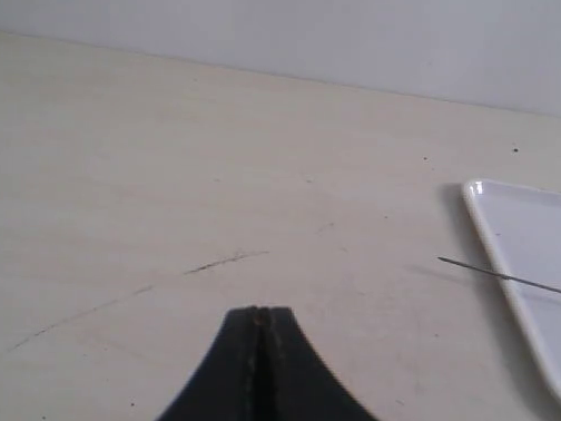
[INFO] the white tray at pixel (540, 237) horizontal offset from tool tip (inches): right by 9.7
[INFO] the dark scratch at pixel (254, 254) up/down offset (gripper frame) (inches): down by 4.1
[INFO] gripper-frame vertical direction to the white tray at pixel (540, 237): down
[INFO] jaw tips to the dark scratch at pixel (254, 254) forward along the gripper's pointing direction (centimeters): 25.8
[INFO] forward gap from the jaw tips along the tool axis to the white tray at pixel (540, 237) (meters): 0.332
